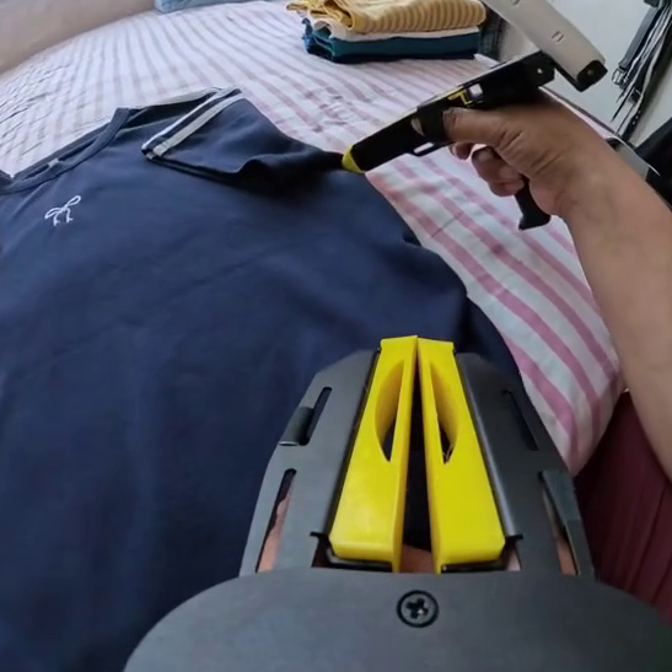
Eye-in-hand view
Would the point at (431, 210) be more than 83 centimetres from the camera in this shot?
No
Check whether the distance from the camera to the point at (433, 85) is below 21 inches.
No
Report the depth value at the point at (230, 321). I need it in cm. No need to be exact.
34 centimetres
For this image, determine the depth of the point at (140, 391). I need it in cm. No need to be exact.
29 centimetres
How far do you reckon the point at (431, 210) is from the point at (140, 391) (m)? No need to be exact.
0.41 metres
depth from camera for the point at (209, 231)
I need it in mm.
408 millimetres
